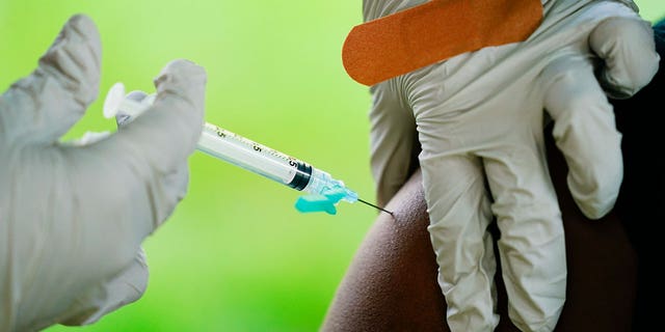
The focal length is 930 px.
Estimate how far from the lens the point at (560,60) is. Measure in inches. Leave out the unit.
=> 11
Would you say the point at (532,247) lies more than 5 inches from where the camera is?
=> yes
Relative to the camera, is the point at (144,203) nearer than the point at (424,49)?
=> yes
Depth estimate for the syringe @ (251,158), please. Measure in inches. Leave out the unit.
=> 13
